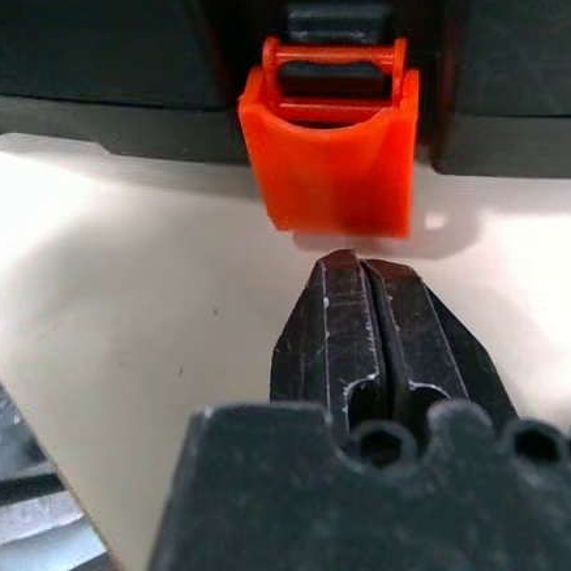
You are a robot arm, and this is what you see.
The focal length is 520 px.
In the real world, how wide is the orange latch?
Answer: 1.0 inches
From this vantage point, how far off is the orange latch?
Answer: 3.1 inches
